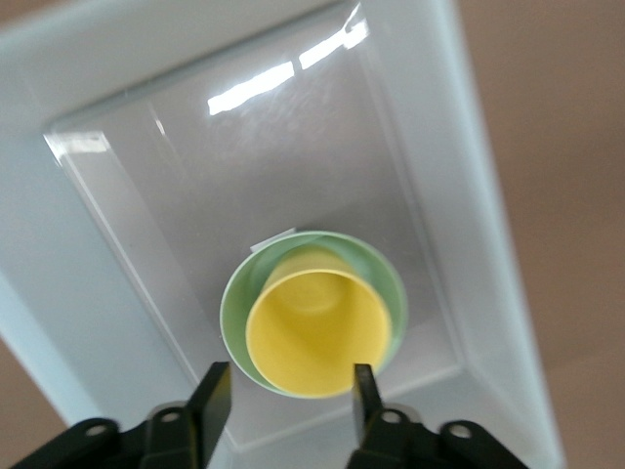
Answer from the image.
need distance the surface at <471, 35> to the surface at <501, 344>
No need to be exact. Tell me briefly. I get 0.21 m.
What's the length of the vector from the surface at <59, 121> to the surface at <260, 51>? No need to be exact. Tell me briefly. Just about 0.14 m.
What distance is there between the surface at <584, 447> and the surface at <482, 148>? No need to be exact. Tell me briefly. It comes to 0.31 m.
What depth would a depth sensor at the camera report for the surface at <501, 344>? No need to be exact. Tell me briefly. I'd say 0.26 m.
